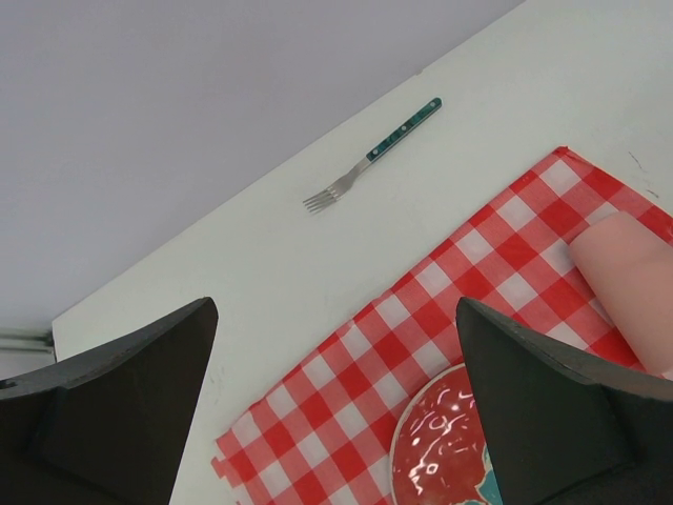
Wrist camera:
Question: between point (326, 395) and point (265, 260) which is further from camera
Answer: Point (265, 260).

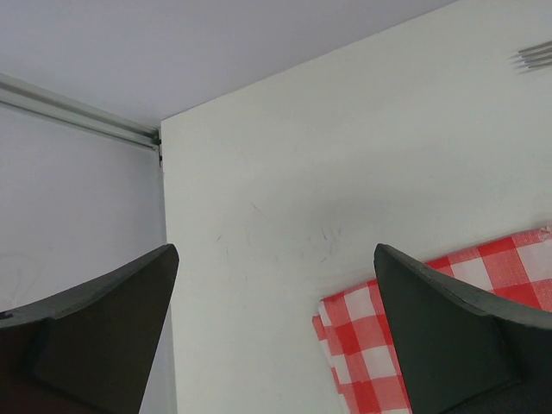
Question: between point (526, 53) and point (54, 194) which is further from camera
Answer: Point (54, 194).

